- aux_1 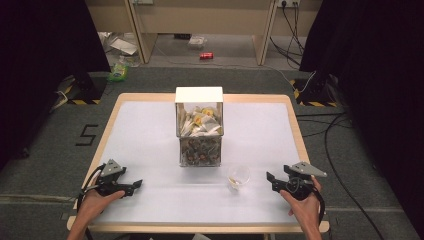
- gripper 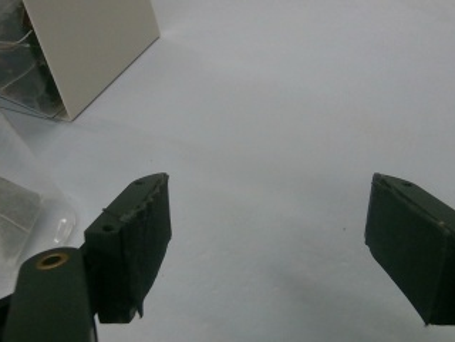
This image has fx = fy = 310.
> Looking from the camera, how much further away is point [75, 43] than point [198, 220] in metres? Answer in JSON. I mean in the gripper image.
{"estimate_m": 0.05}
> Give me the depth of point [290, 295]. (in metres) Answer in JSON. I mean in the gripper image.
{"estimate_m": 0.13}
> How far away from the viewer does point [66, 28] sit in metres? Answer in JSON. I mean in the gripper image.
{"estimate_m": 0.20}
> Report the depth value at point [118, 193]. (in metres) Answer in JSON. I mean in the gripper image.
{"estimate_m": 0.18}
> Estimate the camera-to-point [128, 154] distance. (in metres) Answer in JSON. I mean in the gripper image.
{"estimate_m": 0.20}
